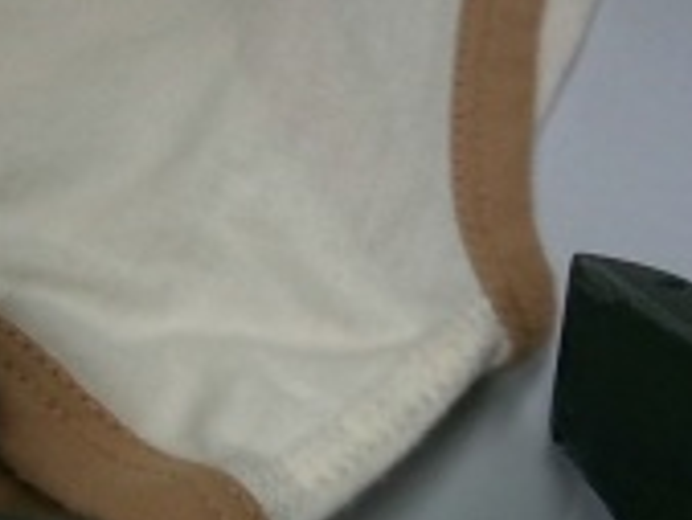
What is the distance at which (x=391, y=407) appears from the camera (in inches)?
4.07

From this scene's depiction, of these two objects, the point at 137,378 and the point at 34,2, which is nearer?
the point at 137,378

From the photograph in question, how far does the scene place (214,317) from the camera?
0.364ft

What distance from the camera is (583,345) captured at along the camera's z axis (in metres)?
0.09

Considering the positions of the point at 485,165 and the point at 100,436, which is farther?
the point at 485,165

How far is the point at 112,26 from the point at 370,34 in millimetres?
38

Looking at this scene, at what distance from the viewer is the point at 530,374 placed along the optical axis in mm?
115

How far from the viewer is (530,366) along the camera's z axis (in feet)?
0.38

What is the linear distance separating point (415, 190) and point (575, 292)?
0.109ft

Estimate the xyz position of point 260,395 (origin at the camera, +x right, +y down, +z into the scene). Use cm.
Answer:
(-1.0, 1.6, 10.5)

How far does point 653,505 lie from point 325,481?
0.107ft

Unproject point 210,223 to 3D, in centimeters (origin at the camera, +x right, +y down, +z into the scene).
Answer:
(-1.8, -0.5, 11.6)

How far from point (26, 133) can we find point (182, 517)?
5.8 cm

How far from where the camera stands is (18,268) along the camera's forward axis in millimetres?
108

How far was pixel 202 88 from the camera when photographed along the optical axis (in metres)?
0.12

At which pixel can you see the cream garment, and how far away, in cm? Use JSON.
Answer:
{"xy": [6, 47], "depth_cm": 12.3}

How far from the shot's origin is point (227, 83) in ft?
0.41
